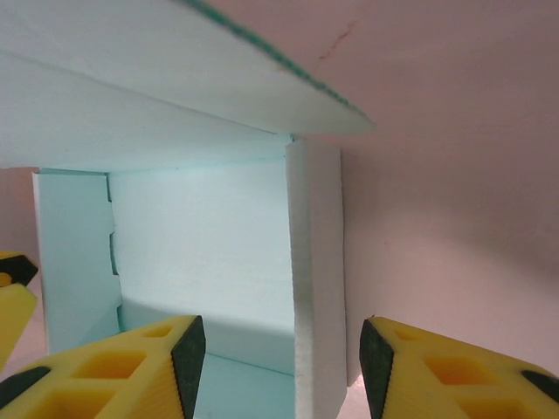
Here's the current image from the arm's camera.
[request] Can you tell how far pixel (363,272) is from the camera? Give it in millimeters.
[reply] It's about 133 mm away.
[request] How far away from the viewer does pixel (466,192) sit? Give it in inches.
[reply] It's about 4.5 in away.
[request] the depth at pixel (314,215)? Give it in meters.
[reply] That's 0.105 m.
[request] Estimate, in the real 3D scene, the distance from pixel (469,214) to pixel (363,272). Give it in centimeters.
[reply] Roughly 4.3 cm in a straight line.
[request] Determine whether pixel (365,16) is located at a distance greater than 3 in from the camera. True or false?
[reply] True
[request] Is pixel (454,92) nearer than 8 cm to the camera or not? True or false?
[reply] False
